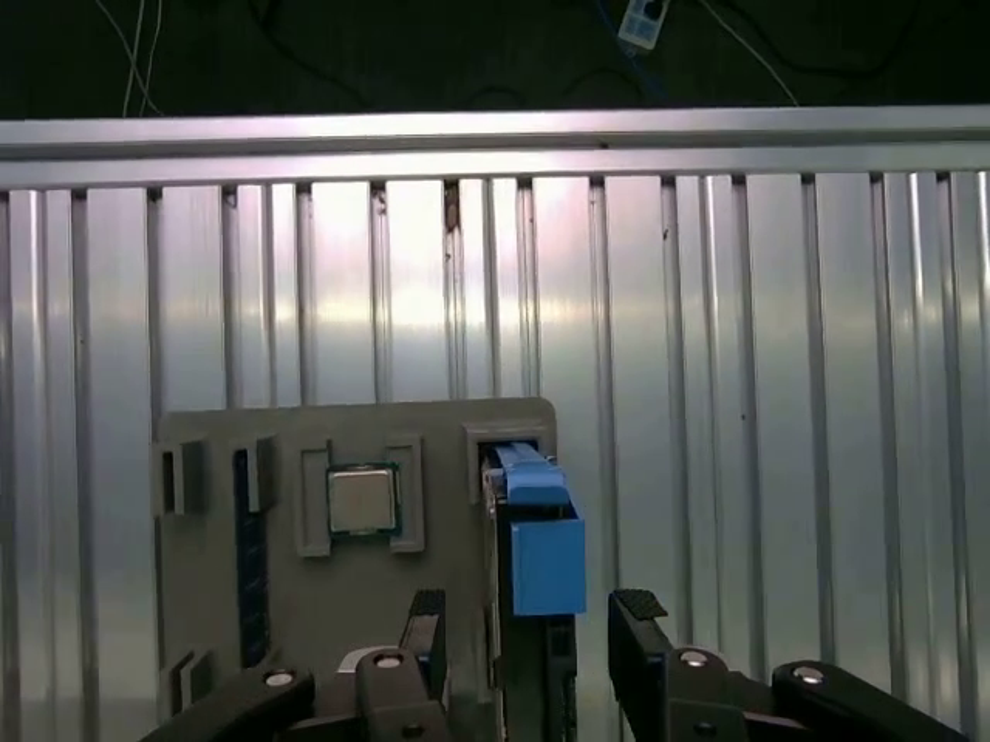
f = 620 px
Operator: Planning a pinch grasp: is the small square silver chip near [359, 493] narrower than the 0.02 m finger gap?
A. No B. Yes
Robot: A
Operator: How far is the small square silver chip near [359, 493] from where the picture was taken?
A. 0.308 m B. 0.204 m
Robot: A
